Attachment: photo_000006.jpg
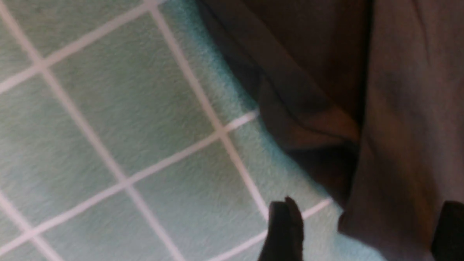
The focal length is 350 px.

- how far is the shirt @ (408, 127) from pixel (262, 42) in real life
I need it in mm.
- My estimate is 70 mm.
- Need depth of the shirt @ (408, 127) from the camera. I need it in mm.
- Approximately 146 mm.
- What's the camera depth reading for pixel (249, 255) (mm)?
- I'd say 164 mm.
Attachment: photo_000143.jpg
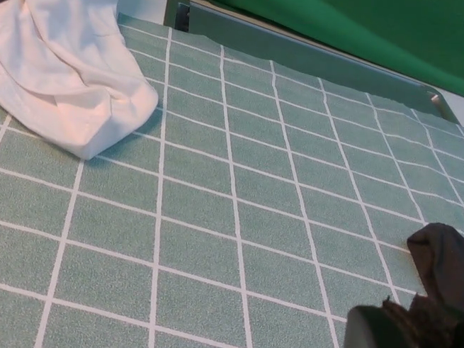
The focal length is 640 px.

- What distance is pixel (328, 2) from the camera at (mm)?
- Depth: 642 mm.
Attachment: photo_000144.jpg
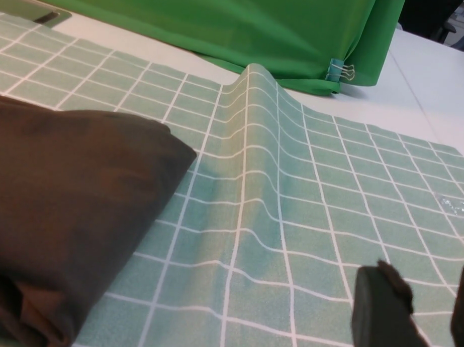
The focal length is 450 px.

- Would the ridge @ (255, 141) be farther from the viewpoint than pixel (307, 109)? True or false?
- false
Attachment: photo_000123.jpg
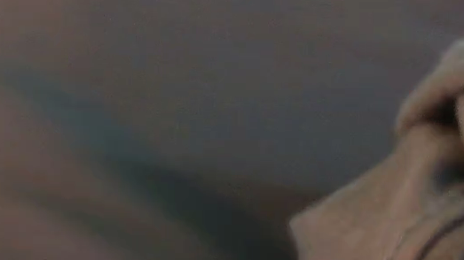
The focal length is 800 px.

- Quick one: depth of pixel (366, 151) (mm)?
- I'd say 309 mm.
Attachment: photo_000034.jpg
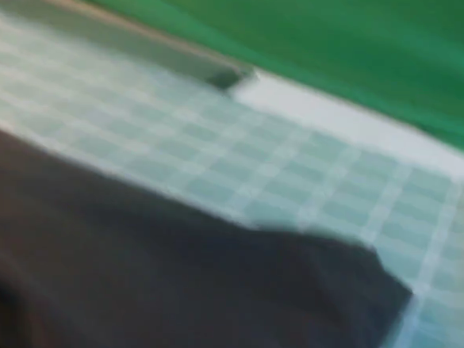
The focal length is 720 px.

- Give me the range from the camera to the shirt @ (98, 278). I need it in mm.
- Close to 358 mm.
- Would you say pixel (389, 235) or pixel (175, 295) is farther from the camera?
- Pixel (389, 235) is more distant.
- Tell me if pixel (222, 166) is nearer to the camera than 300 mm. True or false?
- false
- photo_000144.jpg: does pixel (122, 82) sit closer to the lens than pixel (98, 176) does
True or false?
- false
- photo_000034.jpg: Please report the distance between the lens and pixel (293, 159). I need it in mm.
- Pixel (293, 159) sits about 618 mm away.
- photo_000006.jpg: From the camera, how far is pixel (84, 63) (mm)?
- Depth: 129 mm.
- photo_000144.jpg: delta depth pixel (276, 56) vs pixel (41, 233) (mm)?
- It's 427 mm deeper.
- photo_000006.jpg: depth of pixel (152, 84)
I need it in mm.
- About 134 mm.
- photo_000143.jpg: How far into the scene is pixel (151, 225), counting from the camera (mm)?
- I'd say 335 mm.
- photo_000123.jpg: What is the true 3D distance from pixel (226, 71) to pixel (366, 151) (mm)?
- 62 mm
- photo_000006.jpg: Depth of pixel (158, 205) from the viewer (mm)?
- 150 mm or so.
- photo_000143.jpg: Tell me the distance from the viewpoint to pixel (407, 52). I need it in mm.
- Somewhere near 676 mm.
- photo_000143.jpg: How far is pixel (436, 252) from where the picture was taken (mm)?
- The depth is 415 mm.
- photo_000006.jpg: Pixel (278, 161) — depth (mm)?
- 150 mm or so.
